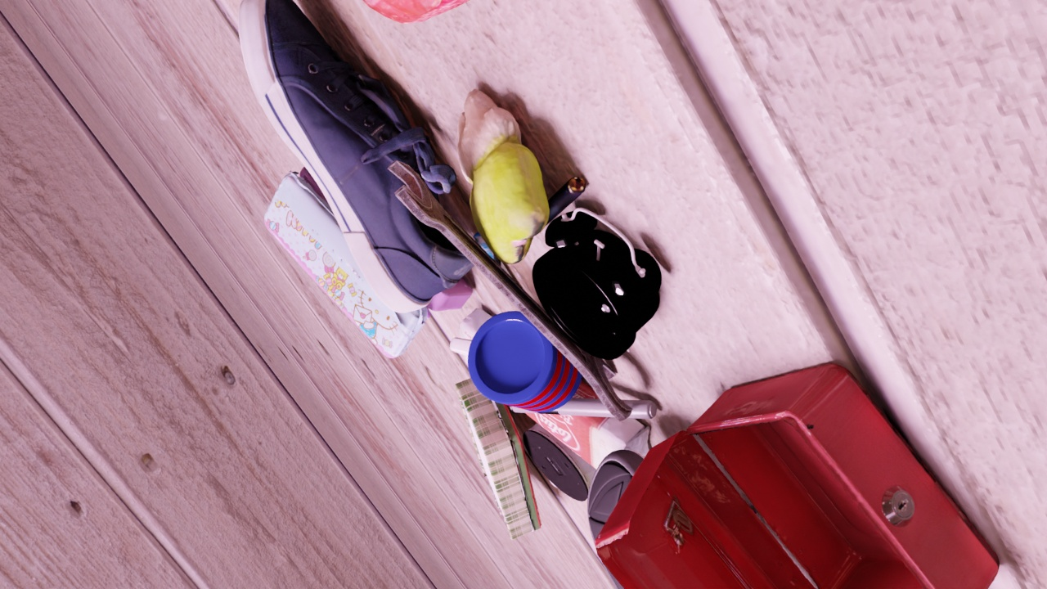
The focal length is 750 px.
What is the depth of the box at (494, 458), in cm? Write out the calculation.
Edge pixels: (468, 378), (519, 536)
Actual size parallel to the image plane ≈ 19.8 cm
Size in pixels = √((519 − 468)² + (536 − 378)²) = 166 px
Distance from the camera = focal length × actual size / size in pixels = 750 × 19.8 / 166 = 89.5 cm
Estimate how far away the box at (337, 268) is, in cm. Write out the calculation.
Edge pixels: (275, 189), (413, 340)
Actual size parallel to the image plane ≈ 20.5 cm
Size in pixels = √((413 − 275)² + (340 − 189)²) = 205 px
Distance from the camera = focal length × actual size / size in pixels = 750 × 20.5 / 205 = 75.0 cm
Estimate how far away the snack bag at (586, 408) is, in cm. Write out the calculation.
Edge pixels: (461, 325), (647, 450)
Actual size parallel to the image plane ≈ 21.6 cm
Size in pixels = √((647 − 461)² + (450 − 325)²) = 224 px
Distance from the camera = focal length × actual size / size in pixels = 750 × 21.6 / 224 = 72.3 cm
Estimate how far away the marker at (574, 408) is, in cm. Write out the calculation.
Edge pixels: (510, 407), (656, 410)
Actual size parallel to the image plane ≈ 12.7 cm
Size in pixels = √((656 − 510)² + (410 − 407)²) = 146 px
Distance from the camera = focal length × actual size / size in pixels = 750 × 12.7 / 146 = 65.2 cm
